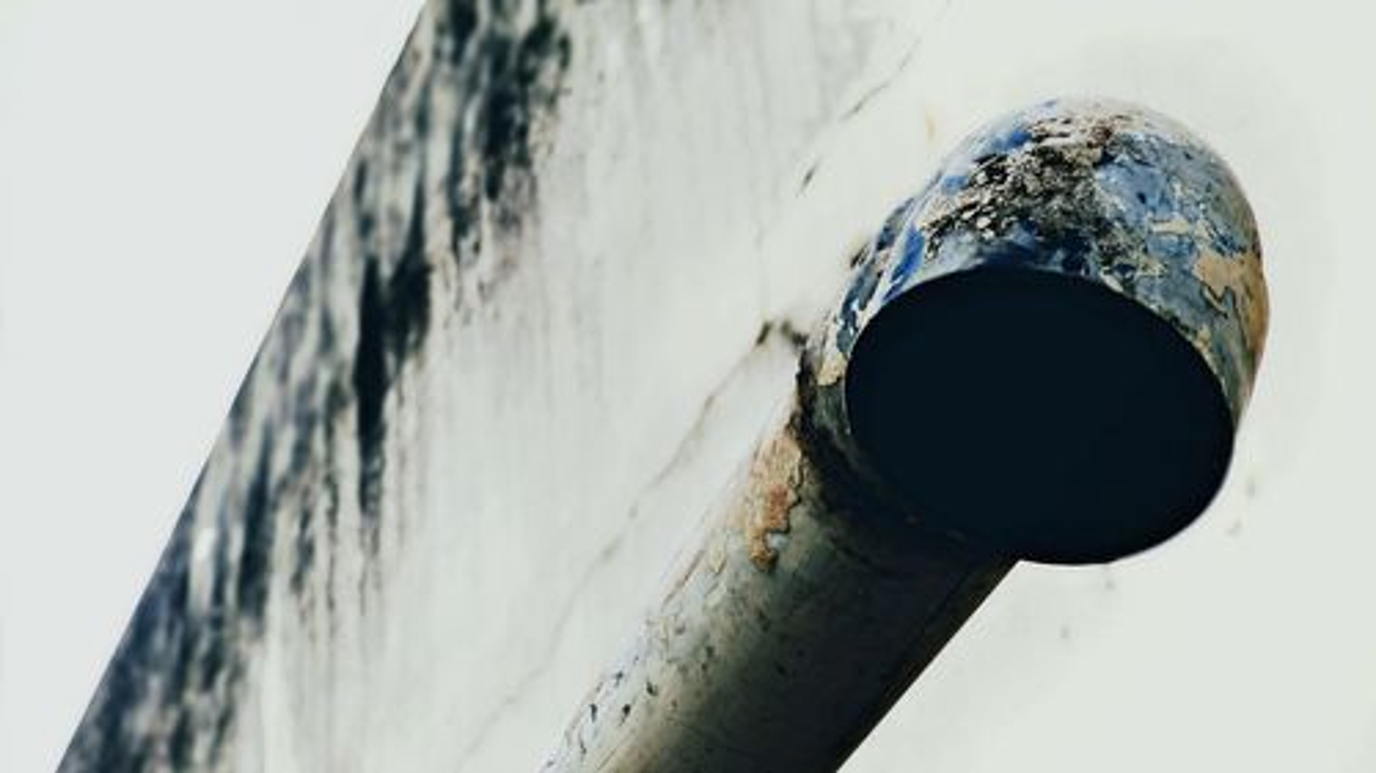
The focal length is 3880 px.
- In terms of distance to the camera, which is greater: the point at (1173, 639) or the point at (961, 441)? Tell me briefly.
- The point at (1173, 639) is further.
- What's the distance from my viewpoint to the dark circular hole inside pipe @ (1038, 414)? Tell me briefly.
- Close to 1.067 m.
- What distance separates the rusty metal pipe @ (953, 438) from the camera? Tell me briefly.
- It's 1.083 m away.
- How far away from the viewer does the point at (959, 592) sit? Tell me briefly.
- Roughly 1.188 m.
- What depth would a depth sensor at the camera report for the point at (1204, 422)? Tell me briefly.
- Around 1.053 m.
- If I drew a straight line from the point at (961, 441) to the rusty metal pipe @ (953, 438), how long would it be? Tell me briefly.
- I'd say 0.003 m.
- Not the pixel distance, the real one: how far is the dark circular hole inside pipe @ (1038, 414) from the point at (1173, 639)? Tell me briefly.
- It's about 0.485 m.
